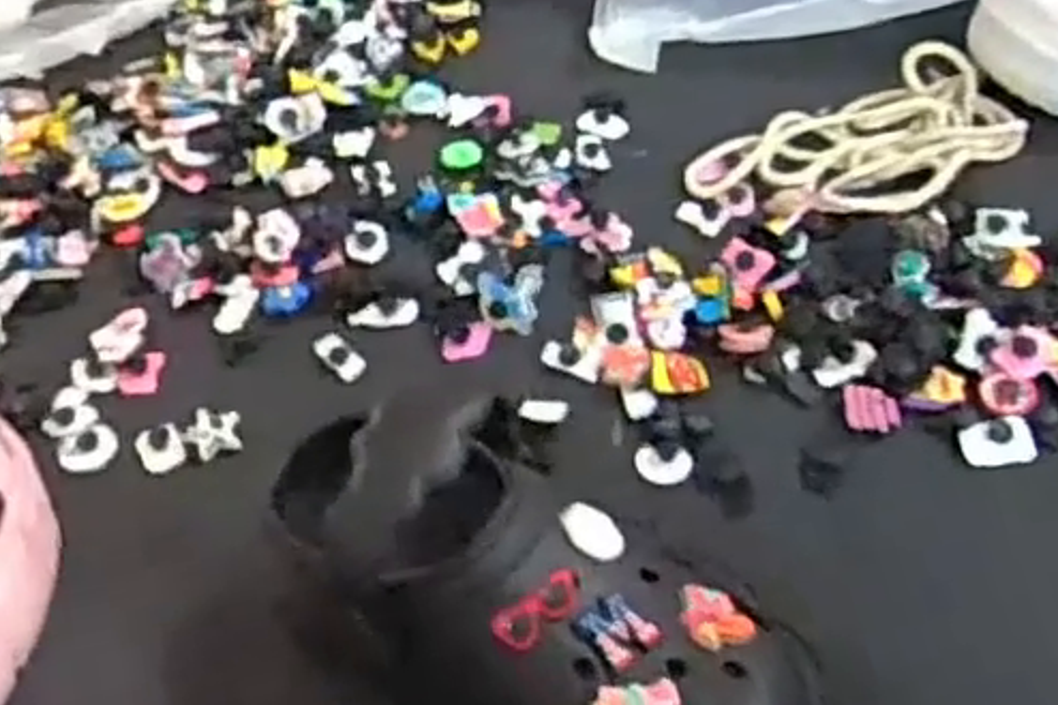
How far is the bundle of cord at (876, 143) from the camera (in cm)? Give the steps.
Edges: (692, 204), (972, 62)
Physical size: about 17.7 cm
Apparent size = sqrt((972 - 692)^2 + (204 - 62)^2) = 314 px
Focal length: about 1290 px
Depth = focal length * physical size / apparent size = 1290 * 17.7 / 314 = 72.7 cm
